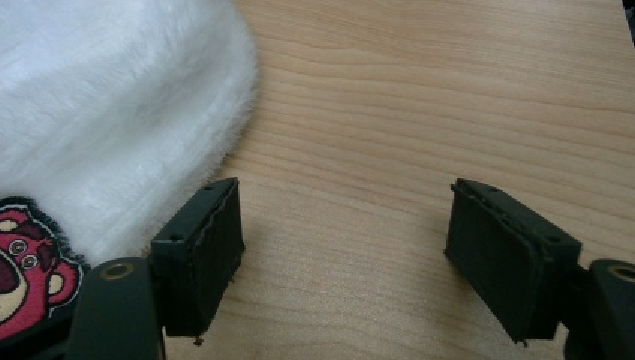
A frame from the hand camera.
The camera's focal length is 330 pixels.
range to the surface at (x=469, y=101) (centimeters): 13.4
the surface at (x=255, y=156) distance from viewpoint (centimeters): 12.2
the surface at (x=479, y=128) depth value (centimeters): 12.7
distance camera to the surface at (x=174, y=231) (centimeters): 6.5
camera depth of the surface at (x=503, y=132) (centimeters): 12.6
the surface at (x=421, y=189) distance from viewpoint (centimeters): 11.4
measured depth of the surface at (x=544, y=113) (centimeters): 13.1
